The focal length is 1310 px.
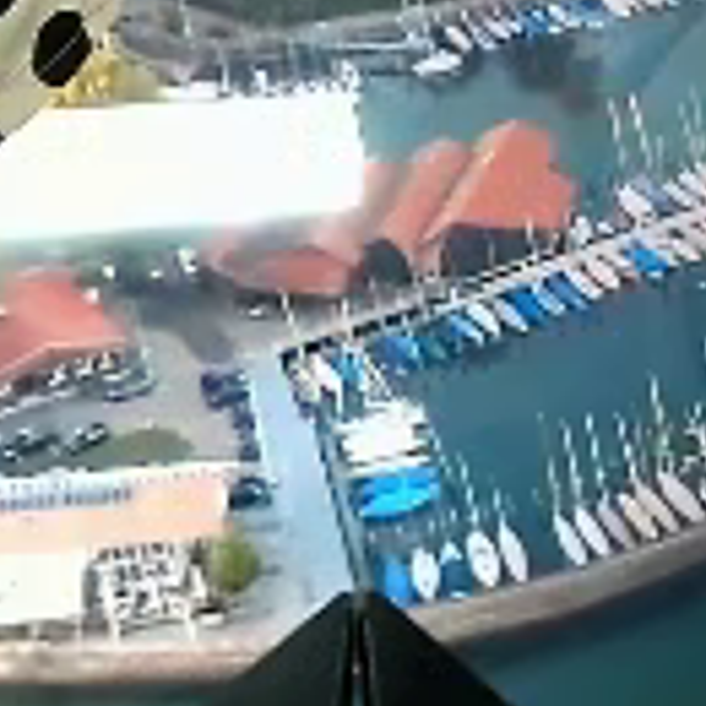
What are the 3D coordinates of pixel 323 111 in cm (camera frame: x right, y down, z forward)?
(-1.2, -9.8, 53.7)

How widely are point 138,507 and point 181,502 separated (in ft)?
0.054

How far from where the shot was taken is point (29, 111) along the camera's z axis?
1.585 ft

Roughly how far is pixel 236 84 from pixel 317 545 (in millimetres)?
186

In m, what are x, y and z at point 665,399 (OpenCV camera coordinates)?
(0.136, 0.020, 0.570)

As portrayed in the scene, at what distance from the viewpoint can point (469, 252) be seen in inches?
21.59

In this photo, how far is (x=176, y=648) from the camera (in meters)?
0.458

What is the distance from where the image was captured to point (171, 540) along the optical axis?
0.467 metres

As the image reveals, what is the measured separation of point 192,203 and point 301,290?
53 mm

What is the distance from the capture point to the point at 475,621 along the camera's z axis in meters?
0.507

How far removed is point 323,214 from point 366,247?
0.022 meters

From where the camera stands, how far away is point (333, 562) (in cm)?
49.0

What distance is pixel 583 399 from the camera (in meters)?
0.553

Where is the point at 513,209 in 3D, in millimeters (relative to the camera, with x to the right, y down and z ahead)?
(68, -61, 563)

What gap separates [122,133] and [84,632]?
0.188 metres

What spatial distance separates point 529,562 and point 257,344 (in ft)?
0.461

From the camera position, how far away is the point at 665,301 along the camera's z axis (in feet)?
1.913

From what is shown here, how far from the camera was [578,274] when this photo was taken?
1.861 ft
